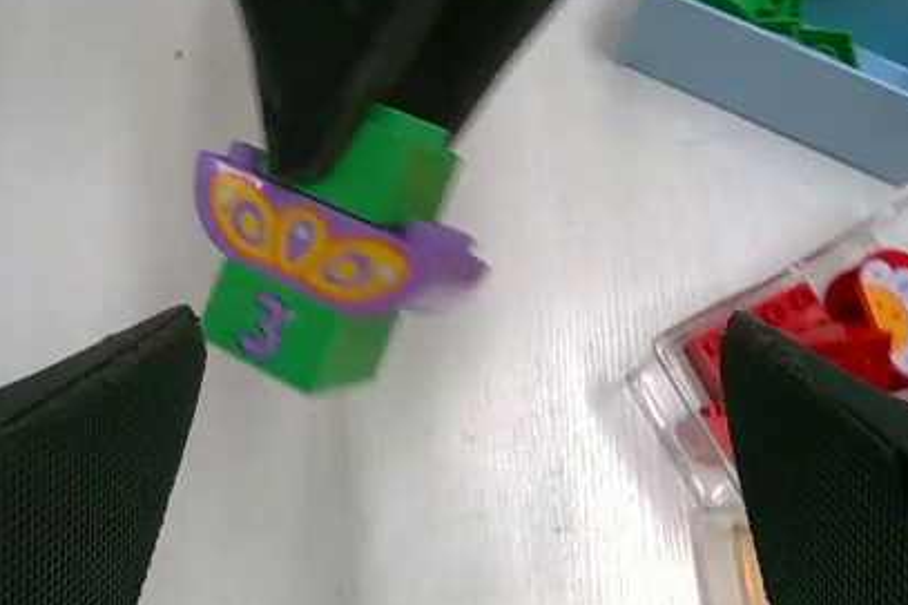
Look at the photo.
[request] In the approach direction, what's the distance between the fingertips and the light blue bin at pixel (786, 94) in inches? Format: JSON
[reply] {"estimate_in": 9}
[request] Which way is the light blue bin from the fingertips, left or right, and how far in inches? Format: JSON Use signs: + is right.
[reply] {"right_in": 6}
